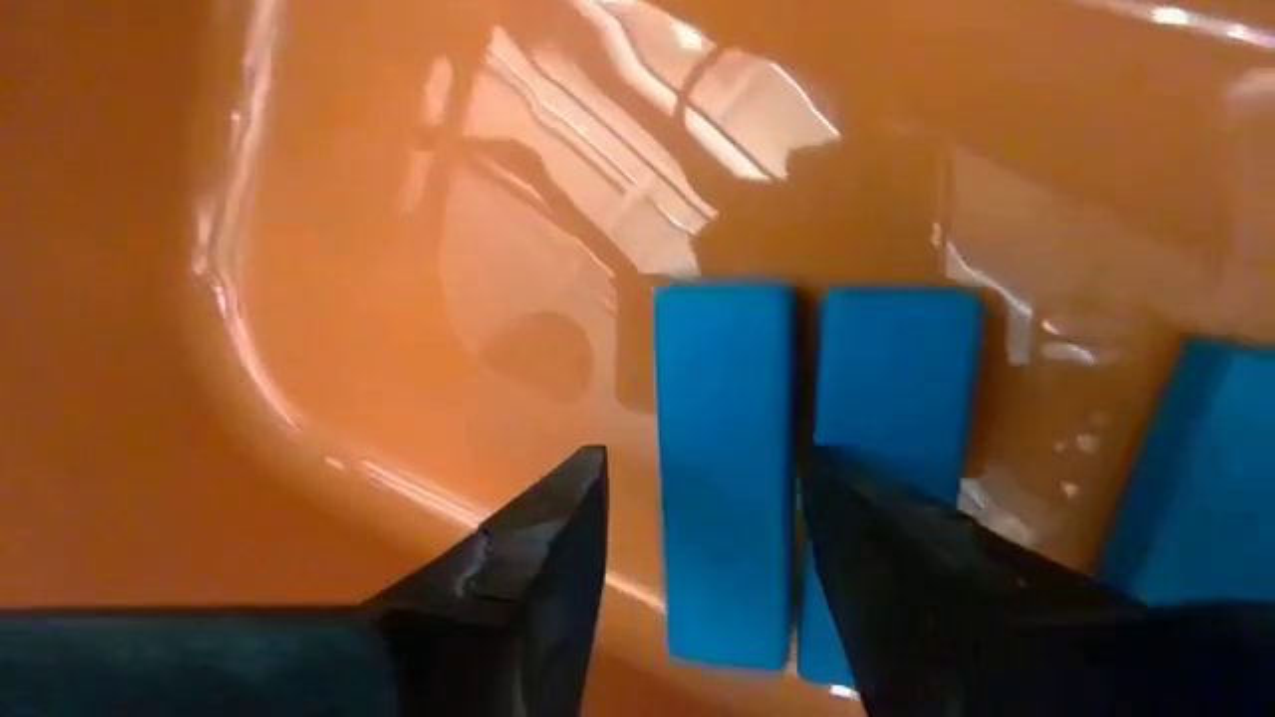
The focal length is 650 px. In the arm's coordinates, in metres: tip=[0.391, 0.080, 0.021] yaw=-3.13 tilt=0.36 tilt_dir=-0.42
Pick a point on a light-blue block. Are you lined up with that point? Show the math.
Light-blue block: pixel (724, 325)
Spot straight below the gripper: (718, 458)
Gap right in the picture: about 0.000 m
Gap up in the picture: about 0.024 m
Picture right, in the arm's axes = (cos(yaw), sin(yaw)) = (cos(-3.13), sin(-3.13)) = (-1.000, -0.012)
Picture up, in the arm's axes = (-sin(yaw), cos(yaw)) = (0.012, -1.000)
Move = gap right * picture right + gap up * picture up = 0.000 * (-1.000, -0.012) + 0.024 * (0.012, -1.000) = (0.000, -0.024) m
New position = tip + move = (0.391, 0.080) + (0.000, -0.024) = (0.391, 0.056) m
Length of the move = sqrt(0.000^2 + (-0.024)^2) = 0.024 m
Lined up (within 0.02 m)? 0.024 >= 0.02, so no
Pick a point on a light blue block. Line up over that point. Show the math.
Light blue block: pixel (1192, 534)
Spot straight below the gripper: (718, 458)
Gap right in the picture: about 0.074 m
Gap up in the picture: about -0.006 m
Picture right, in the arm's axes = (cos(yaw), sin(yaw)) = (cos(-3.13), sin(-3.13)) = (-1.000, -0.012)
Picture up, in the arm's axes = (-sin(yaw), cos(yaw)) = (0.012, -1.000)
Move = gap right * picture right + gap up * picture up = 0.074 * (-1.000, -0.012) + (-0.006) * (0.012, -1.000) = (-0.074, 0.005) m
New position = tip + move = (0.391, 0.080) + (-0.074, 0.005) = (0.317, 0.085) m
Length of the move = sqrt((-0.074)^2 + 0.005^2) = 0.074 m
Lined up already (within 0.02 m)? 0.074 >= 0.02, so no
